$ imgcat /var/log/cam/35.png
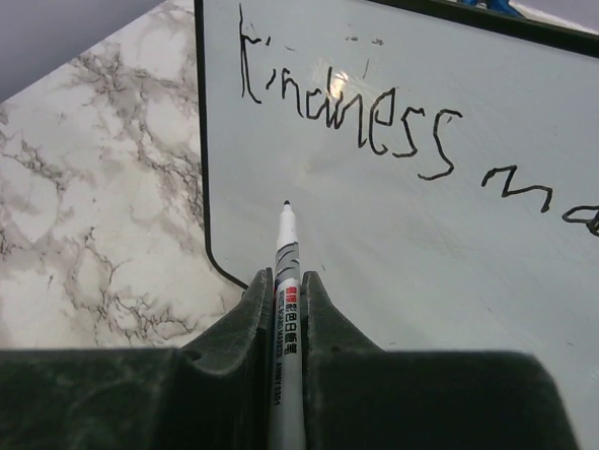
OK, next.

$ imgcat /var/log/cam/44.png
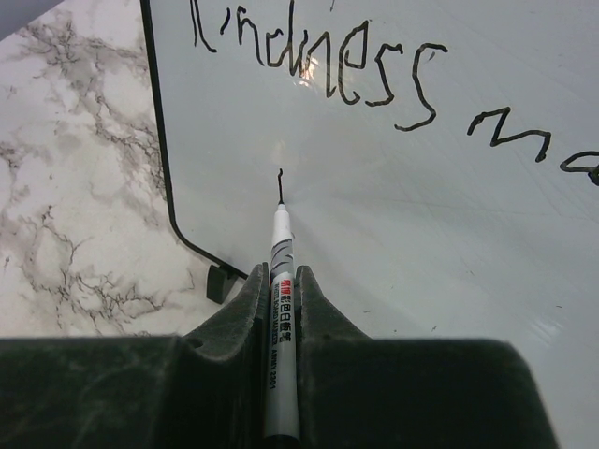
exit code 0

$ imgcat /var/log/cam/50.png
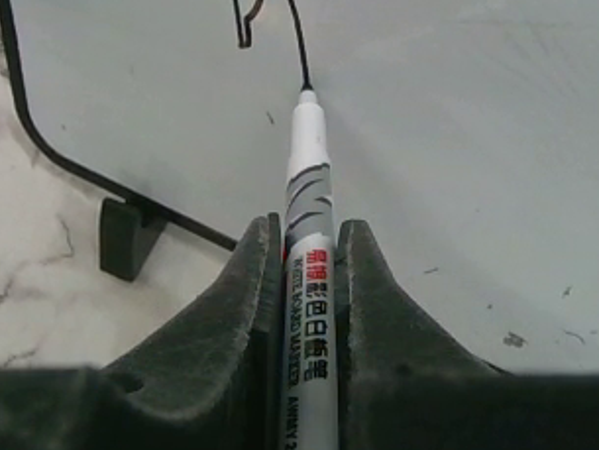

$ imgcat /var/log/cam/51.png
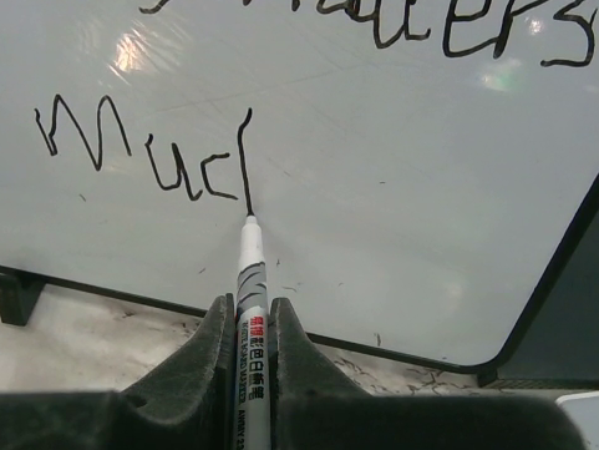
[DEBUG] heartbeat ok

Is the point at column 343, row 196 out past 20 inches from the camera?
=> Nope.
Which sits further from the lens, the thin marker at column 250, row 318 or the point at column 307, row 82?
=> The point at column 307, row 82.
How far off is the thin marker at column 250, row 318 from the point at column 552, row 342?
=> 6.9 inches.
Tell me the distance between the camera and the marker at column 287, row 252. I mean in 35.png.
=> 6.2 inches.
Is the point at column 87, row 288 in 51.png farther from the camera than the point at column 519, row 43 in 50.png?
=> Yep.
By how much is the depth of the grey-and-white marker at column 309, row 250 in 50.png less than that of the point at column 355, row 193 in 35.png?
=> 2.6 inches.
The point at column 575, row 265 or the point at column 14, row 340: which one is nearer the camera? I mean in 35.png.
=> The point at column 575, row 265.
